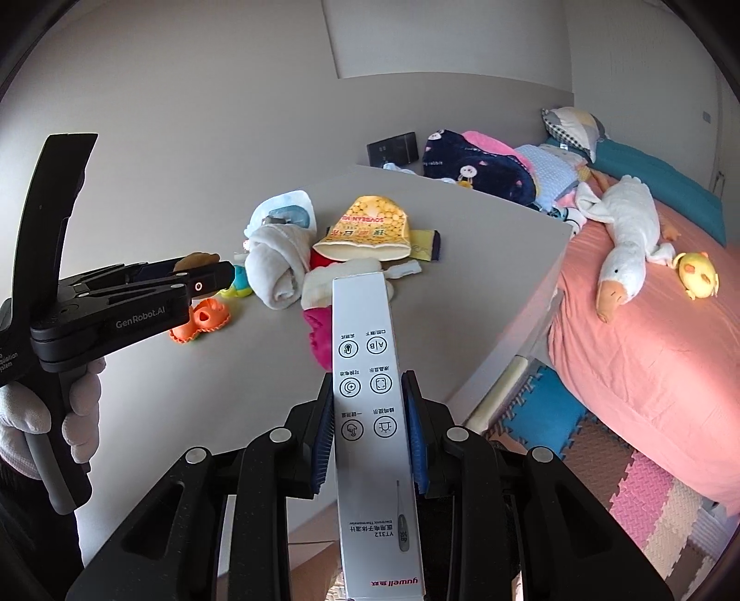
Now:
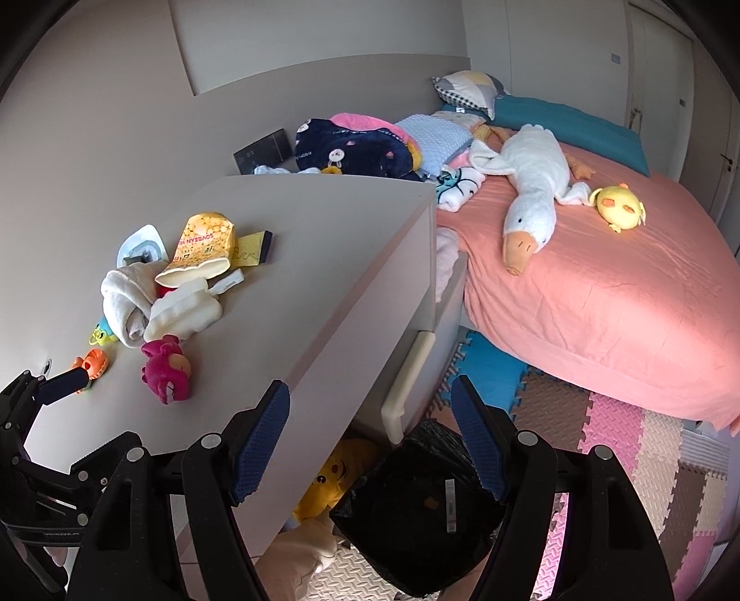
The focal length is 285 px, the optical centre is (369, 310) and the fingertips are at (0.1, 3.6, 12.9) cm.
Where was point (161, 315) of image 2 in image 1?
[328, 284]
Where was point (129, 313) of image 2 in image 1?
[281, 273]
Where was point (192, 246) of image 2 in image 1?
[357, 224]
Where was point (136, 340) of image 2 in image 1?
[278, 302]
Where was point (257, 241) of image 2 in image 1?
[428, 238]
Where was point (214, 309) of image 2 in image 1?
[389, 292]
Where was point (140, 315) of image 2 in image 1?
[289, 279]
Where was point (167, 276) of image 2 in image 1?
[332, 246]
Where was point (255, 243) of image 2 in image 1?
[427, 239]
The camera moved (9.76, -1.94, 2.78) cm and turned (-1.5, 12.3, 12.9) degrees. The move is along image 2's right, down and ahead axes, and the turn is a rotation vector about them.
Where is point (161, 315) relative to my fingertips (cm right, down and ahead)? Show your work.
In image 1: (328, 284)
Lens distortion: too large to triangulate
Depth ~ 20.7 cm
Right of the camera ~ -18.9 cm
Down from the camera ~ 0.5 cm
From the fingertips = (right, down, depth) - fingertips = (-18.9, 0.5, 20.7) - (0.1, 3.6, 12.9) = (-19.0, -3.1, 7.8) cm
Between the fingers? no
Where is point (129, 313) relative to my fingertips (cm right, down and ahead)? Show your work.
In image 1: (281, 273)
Lens distortion: too large to triangulate
Depth ~ 20.9 cm
Right of the camera ~ -24.1 cm
Down from the camera ~ 0.2 cm
From the fingertips = (right, down, depth) - fingertips = (-24.1, 0.2, 20.9) - (0.1, 3.6, 12.9) = (-24.2, -3.4, 8.0) cm
Between the fingers? no
